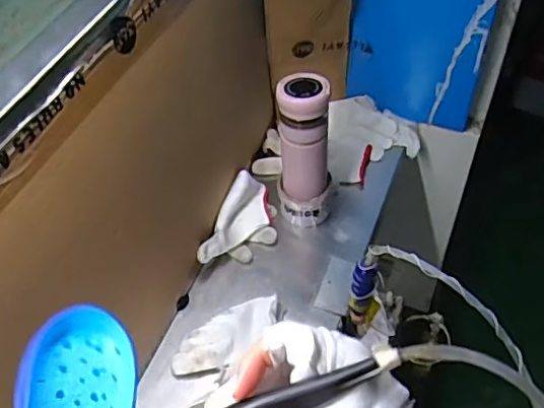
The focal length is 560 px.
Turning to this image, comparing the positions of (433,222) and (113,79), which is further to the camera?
(433,222)

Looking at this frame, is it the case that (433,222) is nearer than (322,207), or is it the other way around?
(322,207)

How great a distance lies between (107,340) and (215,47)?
1.331ft

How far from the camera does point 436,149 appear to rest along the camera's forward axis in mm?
1022

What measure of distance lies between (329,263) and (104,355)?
1.459 feet

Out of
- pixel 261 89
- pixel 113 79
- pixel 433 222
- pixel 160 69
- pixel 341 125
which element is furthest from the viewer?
pixel 433 222

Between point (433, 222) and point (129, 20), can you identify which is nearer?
point (129, 20)

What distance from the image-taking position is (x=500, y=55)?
86.8cm

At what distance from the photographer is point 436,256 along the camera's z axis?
1.238 meters

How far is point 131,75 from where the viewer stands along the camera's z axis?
0.554 metres

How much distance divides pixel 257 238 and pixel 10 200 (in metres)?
0.457

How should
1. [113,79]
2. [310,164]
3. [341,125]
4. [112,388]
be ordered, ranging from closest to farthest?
1. [112,388]
2. [113,79]
3. [310,164]
4. [341,125]

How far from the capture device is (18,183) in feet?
1.483

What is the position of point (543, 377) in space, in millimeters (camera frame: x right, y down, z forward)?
(922, 588, 1918)

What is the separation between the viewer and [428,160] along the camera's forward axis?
1.045 meters

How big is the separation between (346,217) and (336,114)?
0.220 metres

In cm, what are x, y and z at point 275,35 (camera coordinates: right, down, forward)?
(0.5, -24.9, 83.2)

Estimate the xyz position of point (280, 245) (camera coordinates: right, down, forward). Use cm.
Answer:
(1.3, 6.3, 87.0)

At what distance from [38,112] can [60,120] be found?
2.5 centimetres

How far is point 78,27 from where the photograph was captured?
1.613 ft

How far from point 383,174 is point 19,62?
24.61 inches

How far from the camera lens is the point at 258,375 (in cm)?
31.1

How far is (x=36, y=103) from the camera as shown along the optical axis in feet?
1.493
